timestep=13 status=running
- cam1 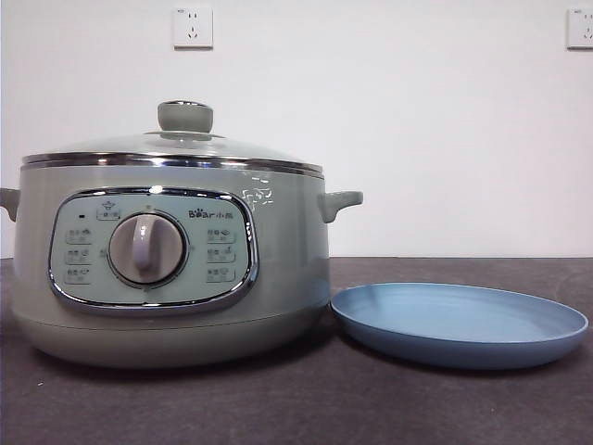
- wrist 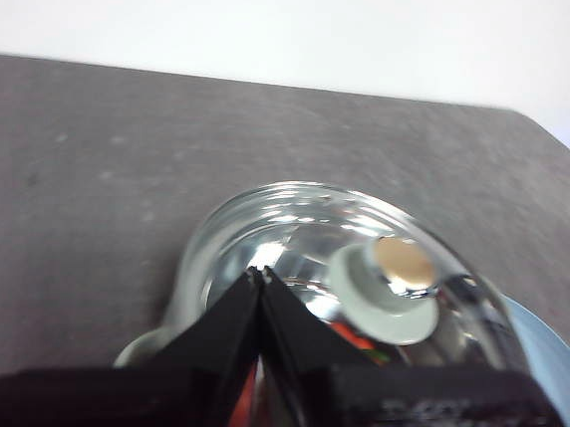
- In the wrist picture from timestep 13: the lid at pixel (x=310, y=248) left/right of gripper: right
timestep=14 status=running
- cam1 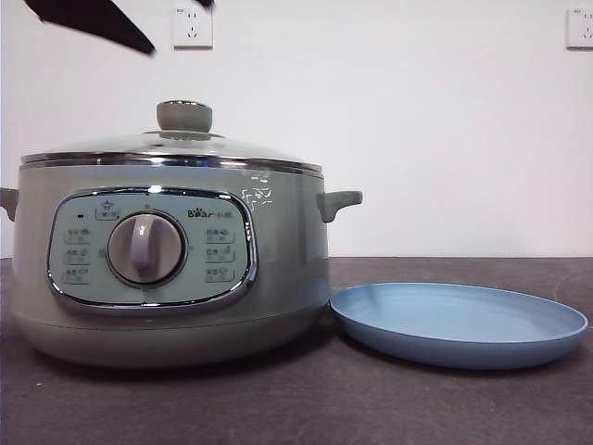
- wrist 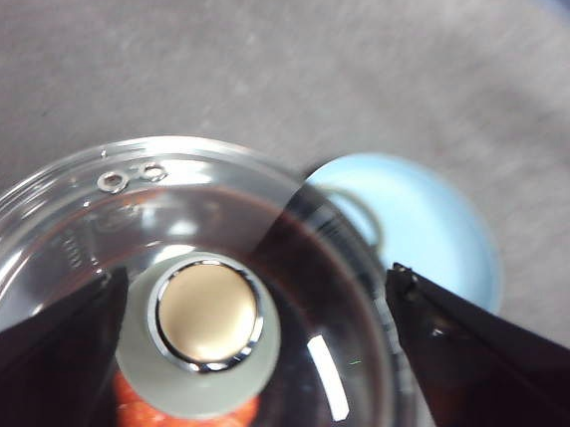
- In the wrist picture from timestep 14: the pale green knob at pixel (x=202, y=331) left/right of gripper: left
